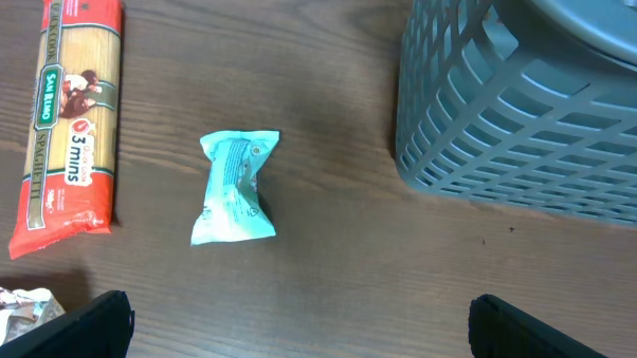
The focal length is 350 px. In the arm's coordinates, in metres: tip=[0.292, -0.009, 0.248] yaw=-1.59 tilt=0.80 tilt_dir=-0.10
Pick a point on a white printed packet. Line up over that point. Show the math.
White printed packet: pixel (232, 221)
Spot straight below the gripper: (278, 312)
Offset right in the image ~ -0.047 m
Offset up in the image ~ 0.081 m
Image right, in the arm's axes = (cos(yaw), sin(yaw)) = (cos(-1.59), sin(-1.59)) = (-0.019, -1.000)
Image up, in the arm's axes = (-sin(yaw), cos(yaw)) = (1.000, -0.019)
Move = offset right * image right + offset up * image up = -0.047 * (-0.019, -1.000) + 0.081 * (1.000, -0.019) = (0.082, 0.045) m
Goal = tip + move = (0.292, -0.009) + (0.082, 0.045) = (0.374, 0.036) m
Distance to move = sqrt(0.082**2 + 0.045**2) = 0.094 m
Lined up before moving (within 0.02 m)? 0.094 >= 0.02, so no
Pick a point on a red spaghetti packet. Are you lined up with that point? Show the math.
Red spaghetti packet: pixel (68, 181)
Spot straight below the gripper: (278, 312)
Offset right in the image ~ -0.208 m
Offset up in the image ~ 0.117 m
Image right, in the arm's axes = (cos(yaw), sin(yaw)) = (cos(-1.59), sin(-1.59)) = (-0.019, -1.000)
Image up, in the arm's axes = (-sin(yaw), cos(yaw)) = (1.000, -0.019)
Move = offset right * image right + offset up * image up = -0.208 * (-0.019, -1.000) + 0.117 * (1.000, -0.019) = (0.121, 0.206) m
Goal = tip + move = (0.292, -0.009) + (0.121, 0.206) = (0.413, 0.197) m
Distance to move = sqrt(0.121**2 + 0.206**2) = 0.239 m
Lined up (within 0.02 m)? 0.239 >= 0.02, so no
